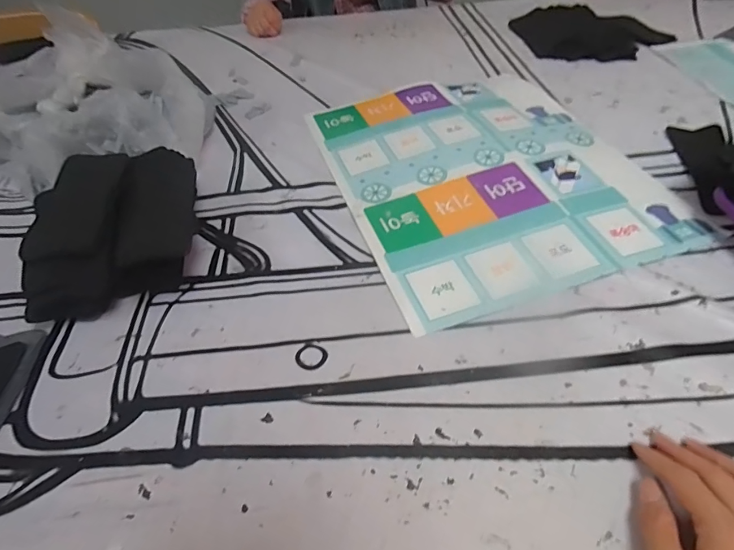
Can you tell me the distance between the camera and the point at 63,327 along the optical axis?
472mm

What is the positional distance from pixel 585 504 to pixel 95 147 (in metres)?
0.699

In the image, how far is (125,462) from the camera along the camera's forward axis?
360 mm

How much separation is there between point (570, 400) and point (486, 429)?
0.081 m

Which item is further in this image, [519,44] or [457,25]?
[457,25]

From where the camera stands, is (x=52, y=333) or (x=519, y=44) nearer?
(x=52, y=333)

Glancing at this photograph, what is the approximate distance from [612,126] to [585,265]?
1.034 ft

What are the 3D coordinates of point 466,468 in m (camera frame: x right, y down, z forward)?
(0.079, 0.154, 0.343)

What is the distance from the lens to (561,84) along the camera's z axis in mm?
769

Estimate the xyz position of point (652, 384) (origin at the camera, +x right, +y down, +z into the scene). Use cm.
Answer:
(25.2, 9.7, 38.5)

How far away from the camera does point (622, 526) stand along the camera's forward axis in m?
0.310

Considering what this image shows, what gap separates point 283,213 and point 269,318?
0.175 meters

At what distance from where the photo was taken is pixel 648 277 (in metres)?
0.458

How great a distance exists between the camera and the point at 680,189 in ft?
1.822

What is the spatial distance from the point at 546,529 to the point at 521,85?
0.698m

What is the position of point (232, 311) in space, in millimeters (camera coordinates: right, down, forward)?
(-145, 40, 466)

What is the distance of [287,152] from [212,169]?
0.375 feet

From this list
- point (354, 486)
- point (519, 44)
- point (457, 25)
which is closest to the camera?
point (354, 486)

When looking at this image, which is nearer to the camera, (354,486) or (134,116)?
(354,486)

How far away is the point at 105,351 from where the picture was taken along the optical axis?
17.39 inches

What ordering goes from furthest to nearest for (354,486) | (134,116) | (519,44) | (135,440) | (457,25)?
(457,25) → (519,44) → (134,116) → (135,440) → (354,486)

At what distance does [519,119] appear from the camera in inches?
26.05

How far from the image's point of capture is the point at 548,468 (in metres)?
0.340
